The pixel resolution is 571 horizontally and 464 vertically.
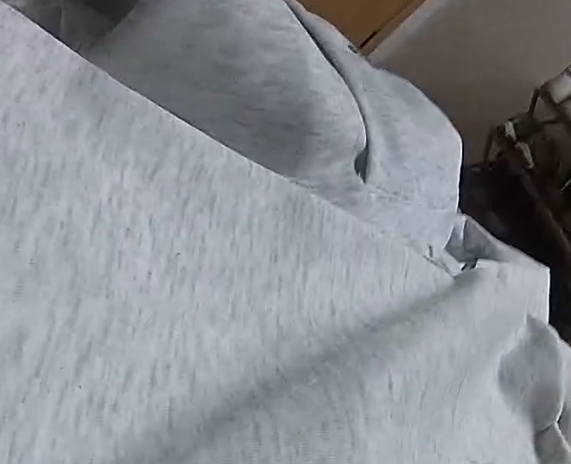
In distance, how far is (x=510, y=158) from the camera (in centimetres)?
147.3

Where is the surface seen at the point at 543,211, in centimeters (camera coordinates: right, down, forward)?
(70.7, -8.8, 134.0)

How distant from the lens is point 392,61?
7.510 ft

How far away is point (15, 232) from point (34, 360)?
0.030 m

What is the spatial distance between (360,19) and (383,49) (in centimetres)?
19.3

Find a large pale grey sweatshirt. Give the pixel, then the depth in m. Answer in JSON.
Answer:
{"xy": [41, 244], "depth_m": 0.114}

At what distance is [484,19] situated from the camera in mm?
1966

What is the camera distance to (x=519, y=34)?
1820 mm

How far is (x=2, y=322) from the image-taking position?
10.0 cm

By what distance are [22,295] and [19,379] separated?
0.062 feet

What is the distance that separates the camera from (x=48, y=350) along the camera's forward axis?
0.347 ft

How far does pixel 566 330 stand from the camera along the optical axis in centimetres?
124.6

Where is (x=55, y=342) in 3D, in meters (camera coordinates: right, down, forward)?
(-0.050, 0.023, 0.108)

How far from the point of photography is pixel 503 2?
190.8cm
